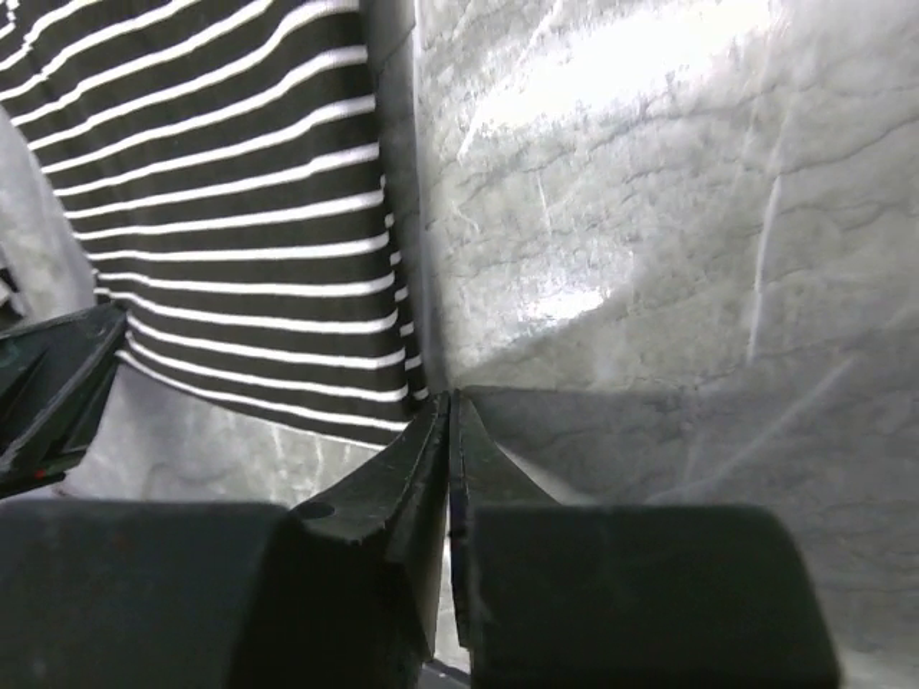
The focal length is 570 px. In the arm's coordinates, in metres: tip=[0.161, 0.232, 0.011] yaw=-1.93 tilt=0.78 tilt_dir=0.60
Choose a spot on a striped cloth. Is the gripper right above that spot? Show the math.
Striped cloth: pixel (203, 132)
Going straight down, the gripper lands at: (452, 410)
Offset right in the picture ≈ -0.083 m
Offset up in the picture ≈ 0.066 m
Picture right, in the arm's axes = (cos(yaw), sin(yaw)) = (cos(-1.93), sin(-1.93)) = (-0.352, -0.936)
Picture up, in the arm's axes = (-sin(yaw), cos(yaw)) = (0.936, -0.352)
Move = offset right * picture right + offset up * picture up = -0.083 * (-0.352, -0.936) + 0.066 * (0.936, -0.352) = (0.091, 0.054) m
New position = tip + move = (0.161, 0.232) + (0.091, 0.054) = (0.252, 0.286) m
Length of the move = sqrt(0.091^2 + 0.054^2) = 0.106 m
Lined up (within 0.02 m)? 0.106 >= 0.02, so no
